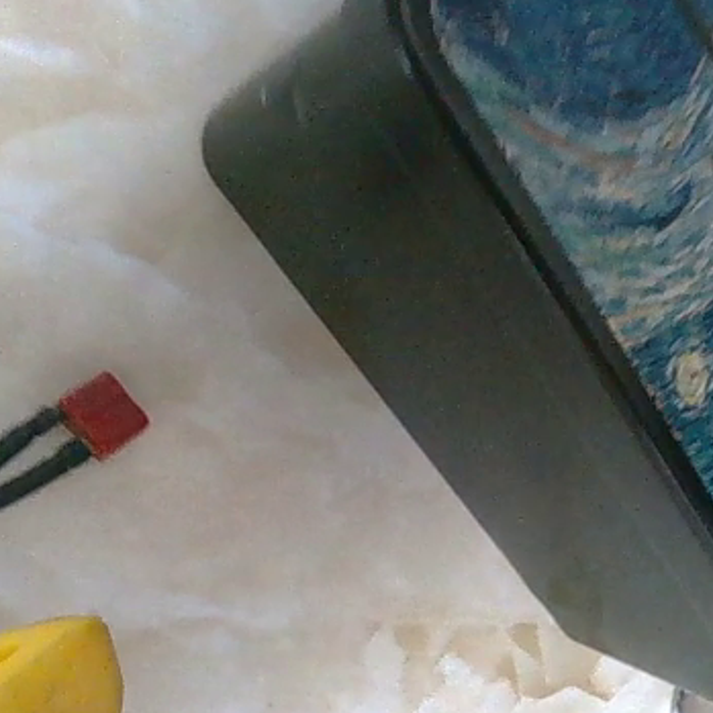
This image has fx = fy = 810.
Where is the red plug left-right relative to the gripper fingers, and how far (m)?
0.070 metres left
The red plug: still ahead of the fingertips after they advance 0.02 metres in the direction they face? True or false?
true
